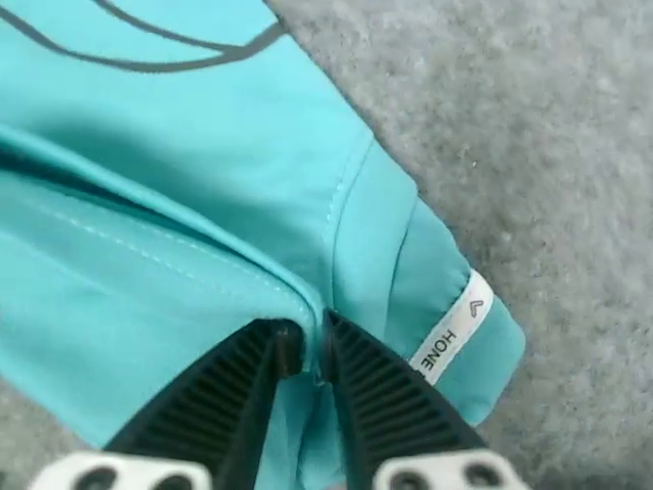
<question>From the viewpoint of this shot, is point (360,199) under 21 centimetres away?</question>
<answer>yes</answer>
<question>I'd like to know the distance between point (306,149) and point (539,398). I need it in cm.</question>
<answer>12.6 centimetres</answer>
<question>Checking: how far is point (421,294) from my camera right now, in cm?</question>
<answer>14.5 centimetres</answer>
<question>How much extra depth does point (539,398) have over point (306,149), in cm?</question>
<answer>3.4 centimetres</answer>
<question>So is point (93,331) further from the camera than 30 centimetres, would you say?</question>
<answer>no</answer>
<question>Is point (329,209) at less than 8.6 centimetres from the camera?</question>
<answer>no</answer>
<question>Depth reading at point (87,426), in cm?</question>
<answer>12.5 centimetres</answer>
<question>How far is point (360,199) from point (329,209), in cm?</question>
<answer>1.0 centimetres</answer>
